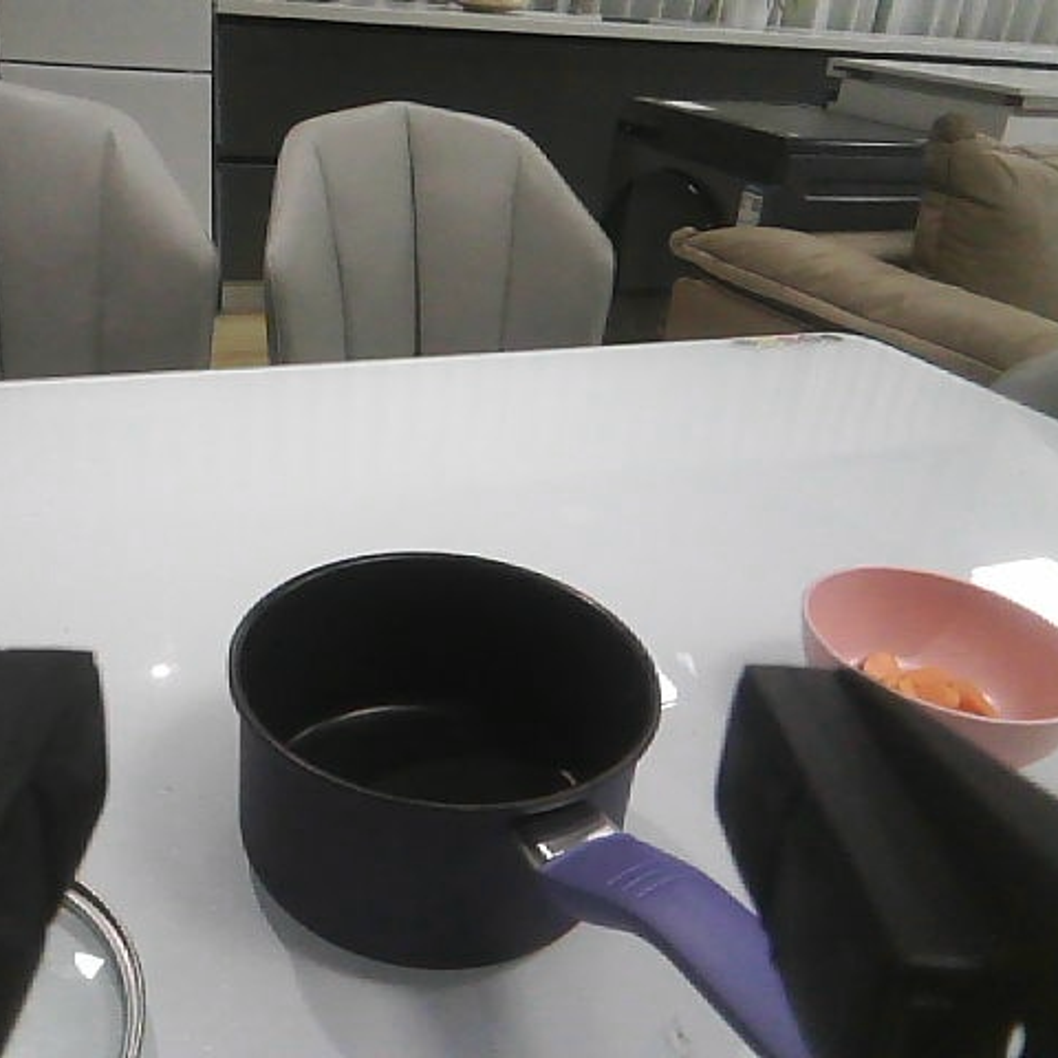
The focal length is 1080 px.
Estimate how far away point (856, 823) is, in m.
0.083
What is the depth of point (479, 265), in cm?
143.5
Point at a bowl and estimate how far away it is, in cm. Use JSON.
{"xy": [931, 618], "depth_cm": 57.6}
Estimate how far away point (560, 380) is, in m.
0.984
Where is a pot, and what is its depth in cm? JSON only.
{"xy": [450, 715], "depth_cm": 52.0}
